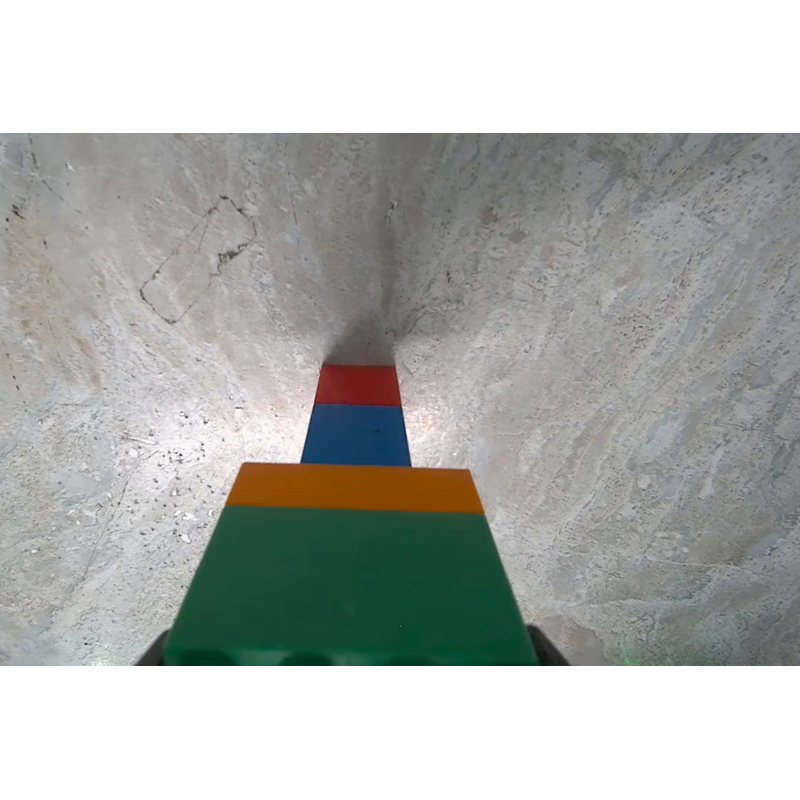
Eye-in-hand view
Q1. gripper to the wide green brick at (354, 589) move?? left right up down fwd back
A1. right 0.2 centimeters; up 1.7 centimeters; forward 0.1 centimeters

